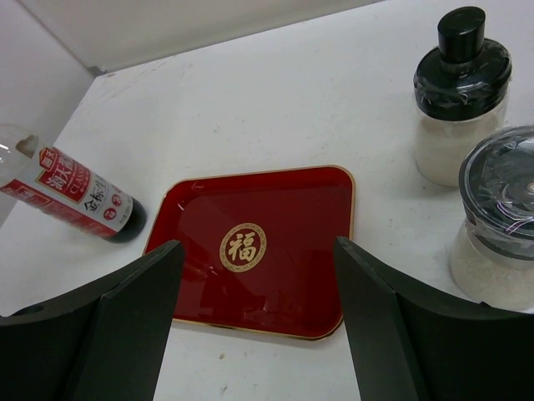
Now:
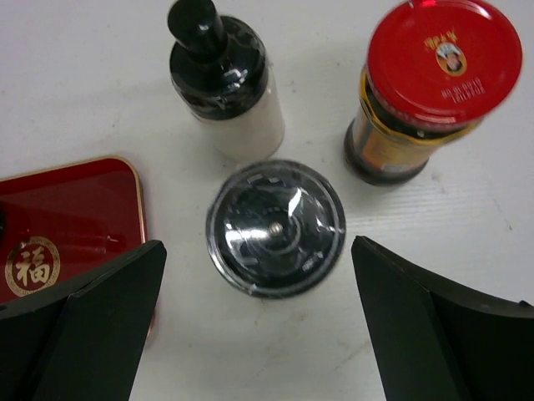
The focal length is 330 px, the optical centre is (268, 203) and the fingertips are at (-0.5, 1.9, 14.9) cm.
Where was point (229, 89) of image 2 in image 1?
[474, 87]
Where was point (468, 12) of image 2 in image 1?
out of view
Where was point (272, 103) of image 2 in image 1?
[500, 119]
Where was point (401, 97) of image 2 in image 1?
out of view
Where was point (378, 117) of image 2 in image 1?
out of view
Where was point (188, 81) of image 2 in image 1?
[434, 82]
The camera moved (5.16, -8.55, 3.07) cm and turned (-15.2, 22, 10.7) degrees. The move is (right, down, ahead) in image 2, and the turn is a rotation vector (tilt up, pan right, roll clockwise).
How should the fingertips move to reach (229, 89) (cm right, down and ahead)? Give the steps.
Match in image 1: (474, 87)
Lens distortion: small
Without the rotation = (474, 87) rotated by (15.2, -22, -10.7) degrees = (311, -25)
Shift in y = -25 − 89 = -114 px
Pixels from centre = -25 − 203 = -228 px
Depth = (focal length × move down − pixels from centre × move ahead) ÷ shift = (330 × (-8.55) − (-228) × 3.07) ÷ (-114) = (-2821.5 − (-699.96)) ÷ (-114) = -2121.54 ÷ (-114) = 18.6 cm
Right of the camera = (x − centre x) × depth ÷ focal length = (229 − 268) × 18.6 ÷ 330 = -2.2 cm
Down from the camera = (y − centre y) × depth ÷ focal length = (89 − 203) × 18.6 ÷ 330 = -6.4 cm
Offset = (right, down, depth) − fingertips = (-2.2, -6.4, 18.6) − (-0.5, 1.9, 14.9) = (-1.7, -8.3, 3.7) cm
Between the fingers? no
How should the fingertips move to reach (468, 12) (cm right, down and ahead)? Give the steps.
Match in image 1: out of view, so can't triangulate
Estimated depth ≈ 14.7 cm
Right of the camera ≈ 9.1 cm
Down from the camera ≈ -8.6 cm
Offset = (right, down, depth) − fingertips = (9.1, -8.6, 14.7) − (-0.5, 1.9, 14.9) = (9.6, -10.5, -0.2) cm
Between the fingers? no
